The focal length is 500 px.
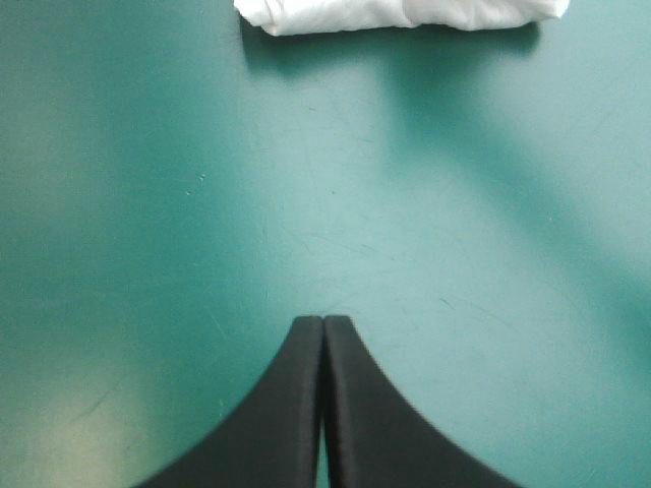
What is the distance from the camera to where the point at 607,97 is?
1.165ft

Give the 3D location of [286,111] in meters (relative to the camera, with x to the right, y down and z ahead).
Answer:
(-0.024, -0.075, 0.349)

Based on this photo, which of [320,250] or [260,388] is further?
[320,250]

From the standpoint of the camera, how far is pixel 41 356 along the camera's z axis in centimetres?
30.1

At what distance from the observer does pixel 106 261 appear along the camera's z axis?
31.8 cm

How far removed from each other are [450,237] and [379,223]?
0.046 metres

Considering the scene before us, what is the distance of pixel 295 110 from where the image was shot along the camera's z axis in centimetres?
34.9

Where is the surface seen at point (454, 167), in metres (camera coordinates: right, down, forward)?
(0.089, -0.035, 0.339)

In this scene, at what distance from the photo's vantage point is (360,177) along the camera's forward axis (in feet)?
1.103

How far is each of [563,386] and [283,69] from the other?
0.273 meters

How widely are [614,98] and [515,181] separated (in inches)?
3.85

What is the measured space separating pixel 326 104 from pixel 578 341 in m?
0.222

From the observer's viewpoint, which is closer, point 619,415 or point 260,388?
point 260,388

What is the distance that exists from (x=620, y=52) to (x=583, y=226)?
13.8 centimetres

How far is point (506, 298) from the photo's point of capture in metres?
0.315

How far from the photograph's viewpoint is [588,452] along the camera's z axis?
292mm

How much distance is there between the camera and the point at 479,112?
0.350 m

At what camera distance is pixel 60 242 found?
320 mm

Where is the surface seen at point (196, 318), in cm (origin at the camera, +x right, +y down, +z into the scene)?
(-7.6, 6.1, 30.9)

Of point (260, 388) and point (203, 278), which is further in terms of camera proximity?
point (203, 278)

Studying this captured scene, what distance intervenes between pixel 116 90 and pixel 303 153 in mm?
137
